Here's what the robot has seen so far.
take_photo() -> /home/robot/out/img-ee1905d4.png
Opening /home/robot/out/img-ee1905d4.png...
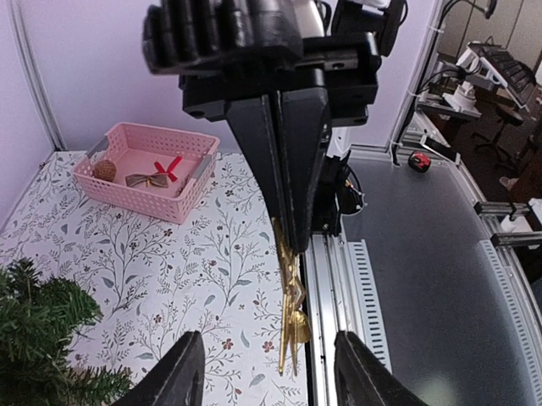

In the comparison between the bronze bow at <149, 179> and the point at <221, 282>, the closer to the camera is the point at <221, 282>.
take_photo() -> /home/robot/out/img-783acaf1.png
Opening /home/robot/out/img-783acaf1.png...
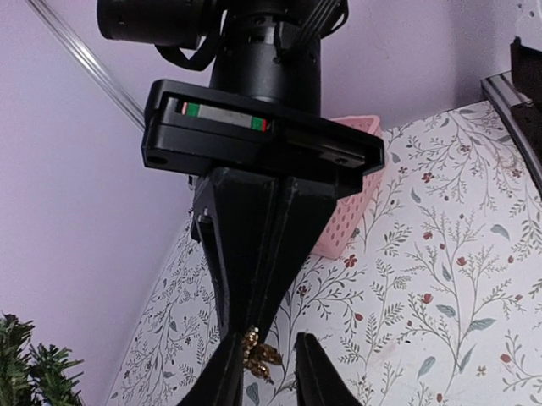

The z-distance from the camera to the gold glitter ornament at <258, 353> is 10.2 centimeters.
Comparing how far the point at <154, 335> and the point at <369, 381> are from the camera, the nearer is the point at <369, 381>.
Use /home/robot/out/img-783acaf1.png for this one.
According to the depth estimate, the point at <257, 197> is 9.4 centimeters from the camera.
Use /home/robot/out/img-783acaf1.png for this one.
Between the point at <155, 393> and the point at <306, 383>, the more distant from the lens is the point at <155, 393>.
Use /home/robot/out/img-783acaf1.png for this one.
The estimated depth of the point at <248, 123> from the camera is 9.6 centimeters.
